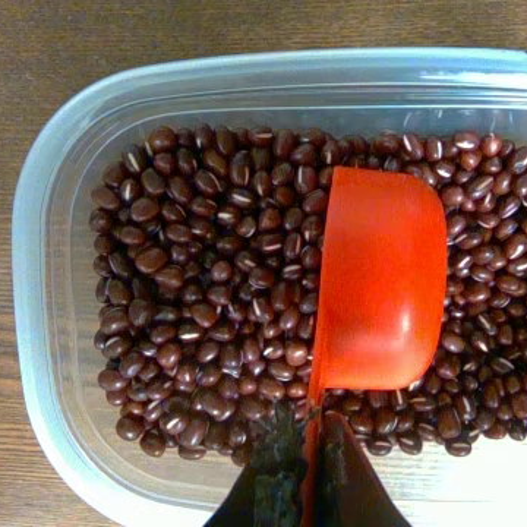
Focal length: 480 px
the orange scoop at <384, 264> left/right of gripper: Right.
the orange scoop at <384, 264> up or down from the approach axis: Up.
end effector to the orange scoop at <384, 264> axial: 25 millimetres.
